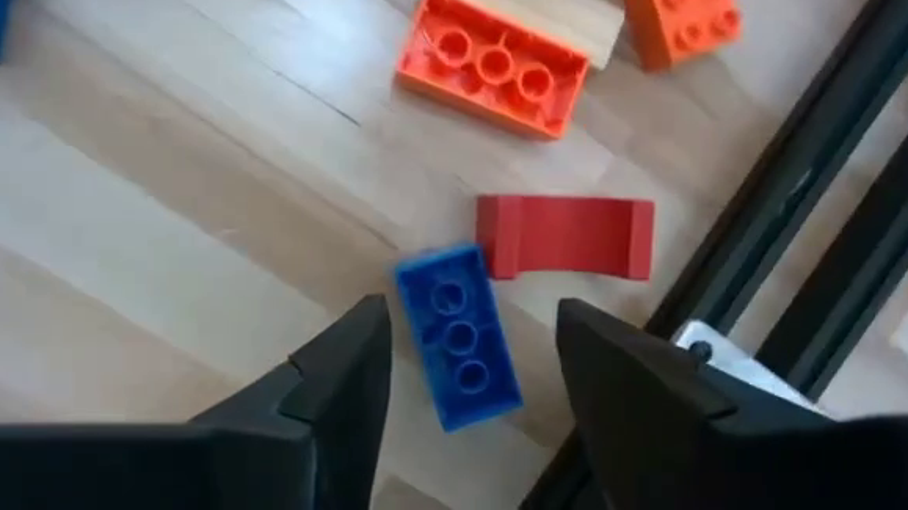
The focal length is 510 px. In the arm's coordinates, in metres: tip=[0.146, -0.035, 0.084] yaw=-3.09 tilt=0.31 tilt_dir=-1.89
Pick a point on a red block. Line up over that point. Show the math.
Red block: at (565, 239)
Where the gripper would land: (436, 264)
Error right in the image ≈ 0.050 m
Error up in the image ≈ 0.008 m
Image right, in the arm's axes = (cos(yaw), sin(yaw)) = (cos(-3.09), sin(-3.09)) = (-0.999, -0.052)
Image up, in the arm's axes = (-sin(yaw), cos(yaw)) = (0.052, -0.999)
Move = error right × image right + error up × image up = 0.050 × (-0.999, -0.052) + 0.008 × (0.052, -0.999) = (-0.050, -0.011) m
Target = tip + move = (0.146, -0.035) + (-0.050, -0.011) = (0.096, -0.046) m
Distance to move = √((-0.050)² + (-0.011)²) = 0.051 m
Lined up before moving (within 0.02 m)? 0.051 ≥ 0.02, so no
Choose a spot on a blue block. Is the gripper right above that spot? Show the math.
Blue block: at (460, 357)
Where the gripper would land: (436, 264)
Error right in the image ≈ 0.010 m
Error up in the image ≈ -0.036 m
Image right, in the arm's axes = (cos(yaw), sin(yaw)) = (cos(-3.09), sin(-3.09)) = (-0.999, -0.052)
Image up, in the arm's axes = (-sin(yaw), cos(yaw)) = (0.052, -0.999)
Move = error right × image right + error up × image up = 0.010 × (-0.999, -0.052) + (-0.036) × (0.052, -0.999) = (-0.012, 0.035) m
Target = tip + move = (0.146, -0.035) + (-0.012, 0.035) = (0.134, 0.000) m
Distance to move = √((-0.012)² + 0.035²) = 0.037 m
Lined up (within 0.02 m)? 0.037 ≥ 0.02, so no
